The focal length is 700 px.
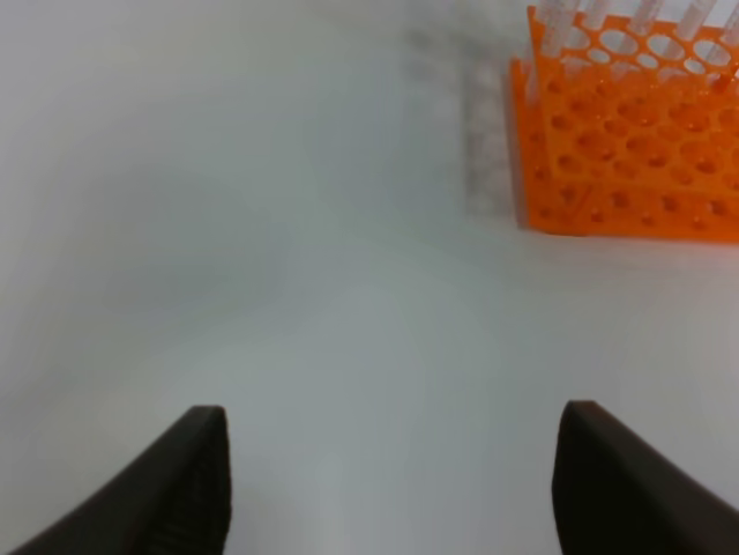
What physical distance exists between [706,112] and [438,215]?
217 mm

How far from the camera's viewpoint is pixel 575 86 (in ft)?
1.675

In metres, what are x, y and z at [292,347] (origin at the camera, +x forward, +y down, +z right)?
(0.410, 0.039, -0.049)

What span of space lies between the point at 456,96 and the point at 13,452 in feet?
1.288

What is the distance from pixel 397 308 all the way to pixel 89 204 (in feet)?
0.672

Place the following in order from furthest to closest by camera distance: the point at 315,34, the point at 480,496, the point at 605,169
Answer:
the point at 315,34 → the point at 605,169 → the point at 480,496

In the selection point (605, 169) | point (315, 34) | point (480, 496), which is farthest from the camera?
point (315, 34)

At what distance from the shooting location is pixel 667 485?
0.095 m

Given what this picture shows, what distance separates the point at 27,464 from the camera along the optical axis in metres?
0.351

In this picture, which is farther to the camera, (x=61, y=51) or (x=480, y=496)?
(x=61, y=51)

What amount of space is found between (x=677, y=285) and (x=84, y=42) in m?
0.461

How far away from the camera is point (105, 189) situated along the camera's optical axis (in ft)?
1.486

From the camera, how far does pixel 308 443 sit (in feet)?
1.246

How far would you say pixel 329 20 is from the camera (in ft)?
1.919

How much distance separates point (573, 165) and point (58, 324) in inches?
13.02

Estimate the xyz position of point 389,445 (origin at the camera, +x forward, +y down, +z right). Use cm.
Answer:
(38.6, 9.1, 0.8)

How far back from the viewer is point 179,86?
51.6 centimetres

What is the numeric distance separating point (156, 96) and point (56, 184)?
10.2 cm

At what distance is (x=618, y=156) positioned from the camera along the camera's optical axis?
474 mm

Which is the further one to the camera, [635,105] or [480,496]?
[635,105]

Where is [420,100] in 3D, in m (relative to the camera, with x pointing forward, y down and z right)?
(0.546, -0.140, 0.035)

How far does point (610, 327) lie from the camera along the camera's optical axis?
0.454 metres

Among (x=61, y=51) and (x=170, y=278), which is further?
(x=61, y=51)
